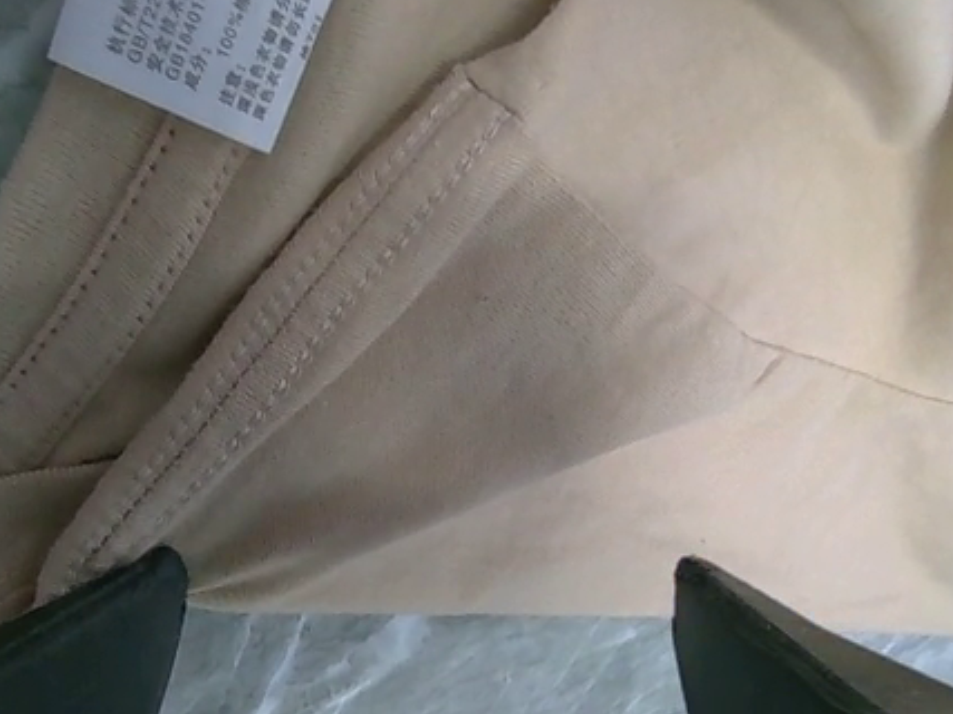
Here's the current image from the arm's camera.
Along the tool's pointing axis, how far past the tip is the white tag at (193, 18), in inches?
1.3 in
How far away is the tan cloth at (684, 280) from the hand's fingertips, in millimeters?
79 mm
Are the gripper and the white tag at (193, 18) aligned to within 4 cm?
no
